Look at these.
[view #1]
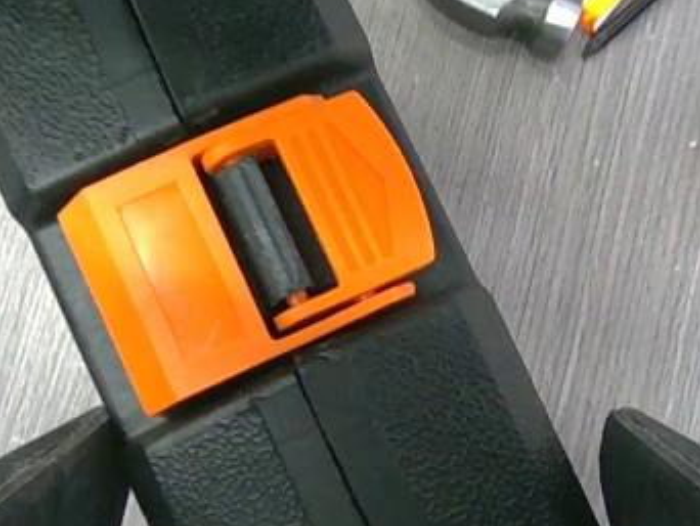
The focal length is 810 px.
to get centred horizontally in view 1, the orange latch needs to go right.
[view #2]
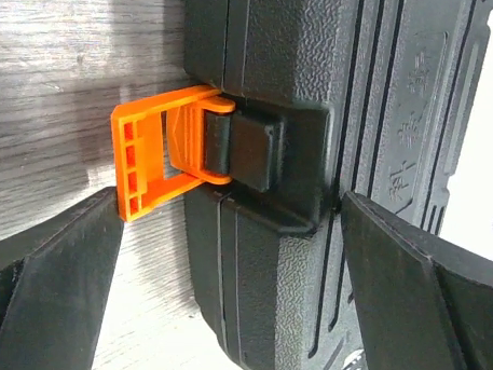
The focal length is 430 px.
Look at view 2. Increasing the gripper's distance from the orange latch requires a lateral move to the right.
